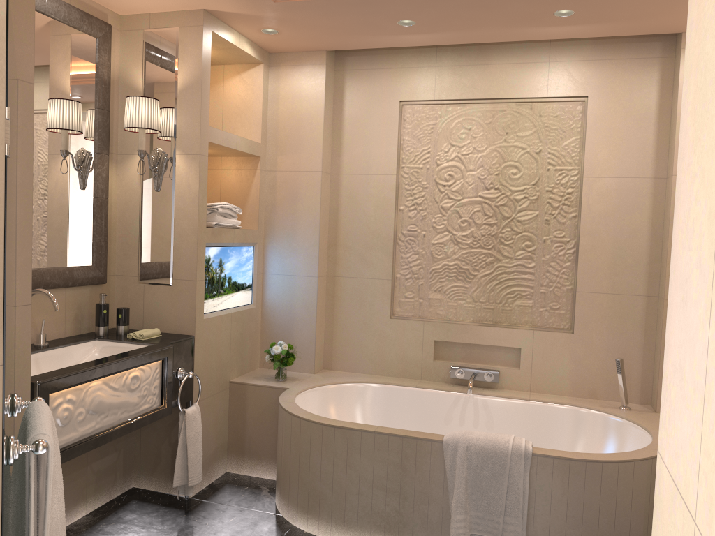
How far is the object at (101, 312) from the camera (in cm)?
306.0
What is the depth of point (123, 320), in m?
3.08
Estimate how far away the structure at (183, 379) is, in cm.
305.0
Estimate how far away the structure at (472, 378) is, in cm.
354.7
